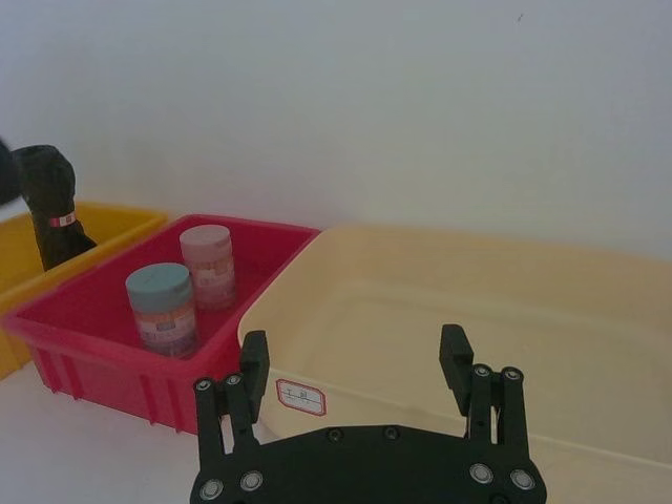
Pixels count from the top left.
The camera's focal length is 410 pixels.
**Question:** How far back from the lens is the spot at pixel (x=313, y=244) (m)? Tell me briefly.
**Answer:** The estimated depth of the spot at pixel (x=313, y=244) from the camera is 0.412 m.

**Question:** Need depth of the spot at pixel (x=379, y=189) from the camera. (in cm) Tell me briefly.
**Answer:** From the lens, the spot at pixel (x=379, y=189) is about 44.2 cm away.

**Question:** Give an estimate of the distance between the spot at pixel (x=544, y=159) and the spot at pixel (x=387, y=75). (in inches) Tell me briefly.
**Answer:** distance from the spot at pixel (x=544, y=159) to the spot at pixel (x=387, y=75) is roughly 6.6 in

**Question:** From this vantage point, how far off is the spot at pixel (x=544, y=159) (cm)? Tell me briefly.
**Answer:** The range from the camera to the spot at pixel (x=544, y=159) is 38.7 cm.

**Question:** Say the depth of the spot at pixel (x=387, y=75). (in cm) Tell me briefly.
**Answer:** The camera is separated from the spot at pixel (x=387, y=75) by 39.3 cm.

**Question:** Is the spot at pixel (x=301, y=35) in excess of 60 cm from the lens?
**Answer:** Nope.

